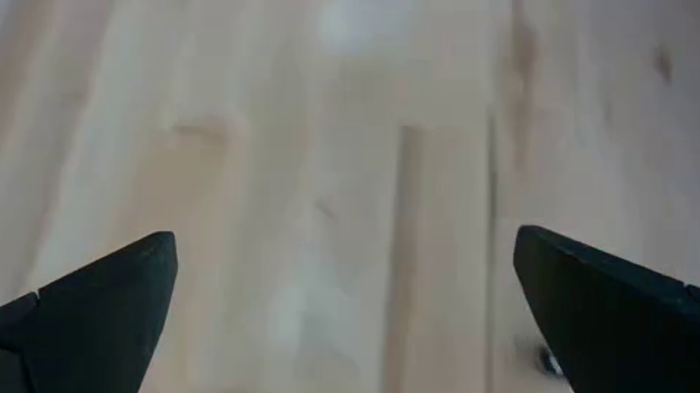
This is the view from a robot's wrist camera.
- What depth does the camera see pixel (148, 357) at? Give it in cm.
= 9.1
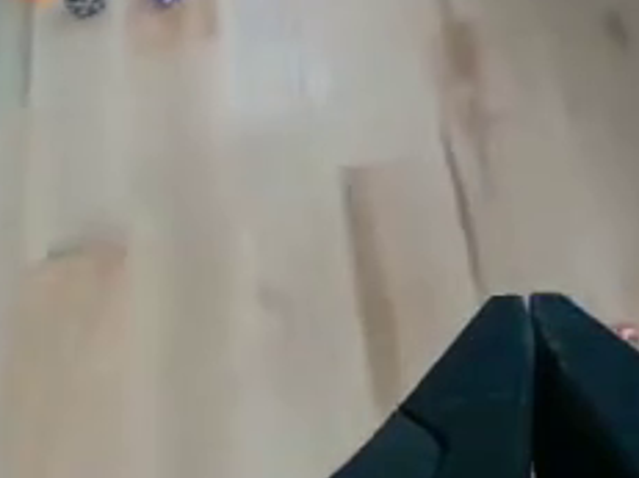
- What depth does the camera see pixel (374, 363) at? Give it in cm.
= 33.0
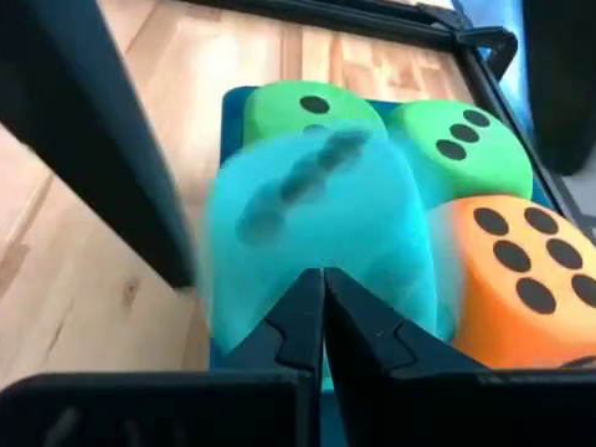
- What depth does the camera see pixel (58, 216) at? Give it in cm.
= 24.2
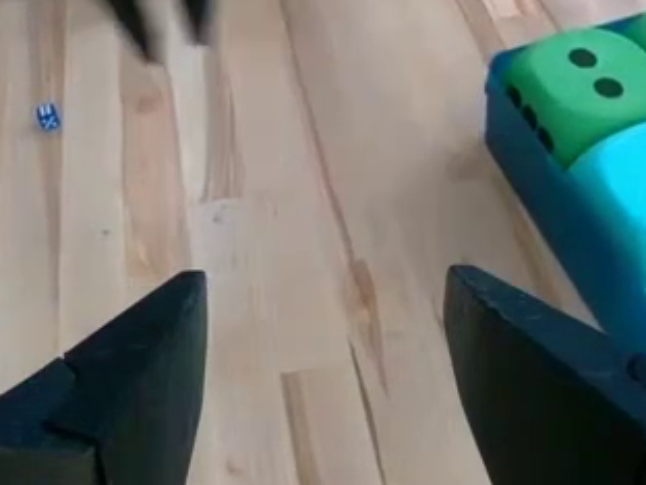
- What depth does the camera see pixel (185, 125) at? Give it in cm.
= 49.6
